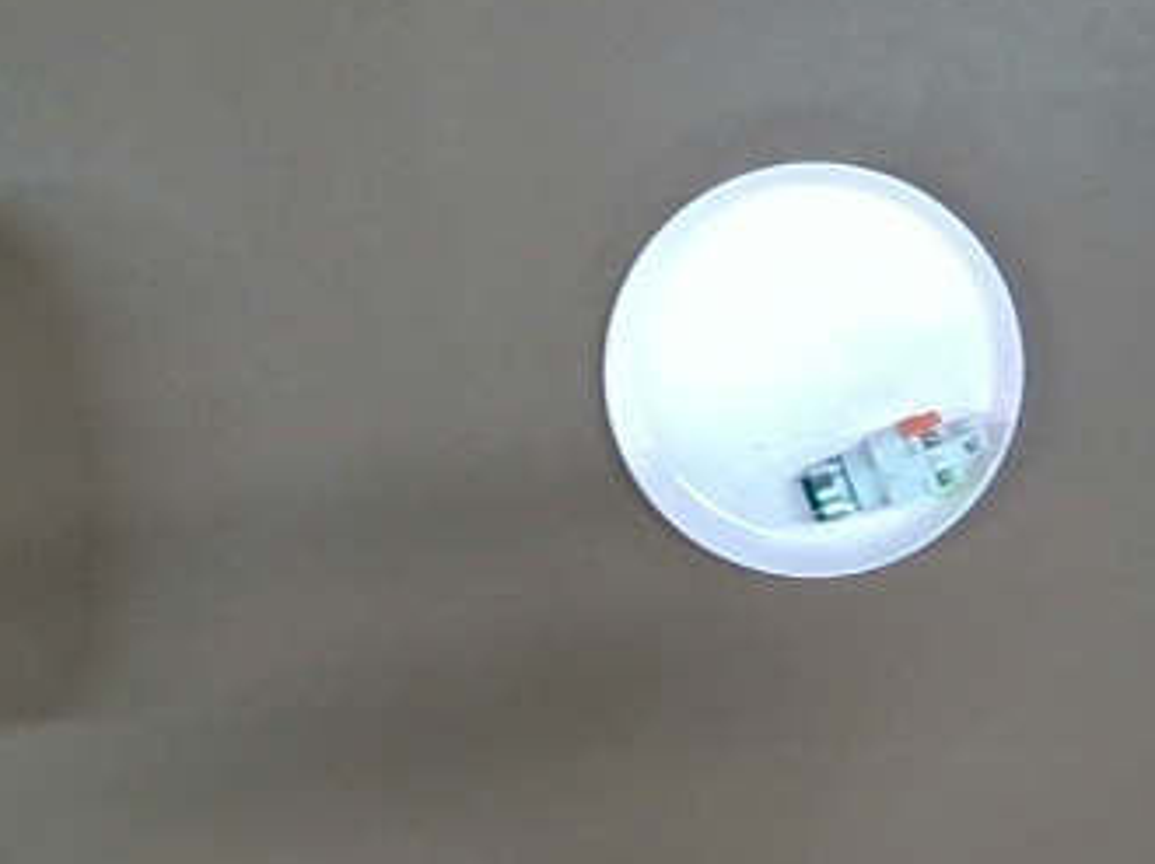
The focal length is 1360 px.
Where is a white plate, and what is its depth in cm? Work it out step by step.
Location: (813, 306)
Endpoints: (607, 370), (1023, 370)
Size in the image = 1023 - 607 = 416 px
Physical size ≈ 18.6 cm
Depth = focal length * physical size / size in the image = 1360 * 18.6 / 416 = 60.8 cm
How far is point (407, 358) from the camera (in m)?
0.62
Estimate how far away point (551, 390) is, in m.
0.62
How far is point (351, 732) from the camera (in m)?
0.65
